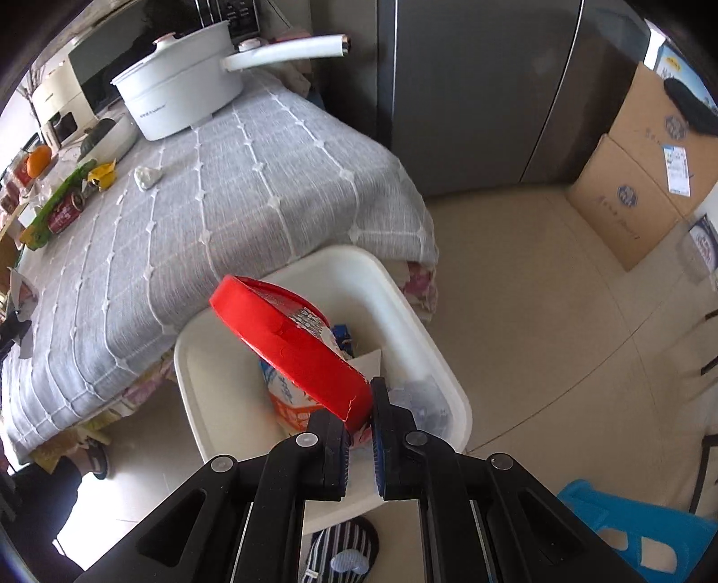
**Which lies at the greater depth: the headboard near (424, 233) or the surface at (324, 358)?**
There isn't a headboard in this view.

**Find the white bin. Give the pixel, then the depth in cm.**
(418, 328), 22.5cm

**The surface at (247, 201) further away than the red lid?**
Yes

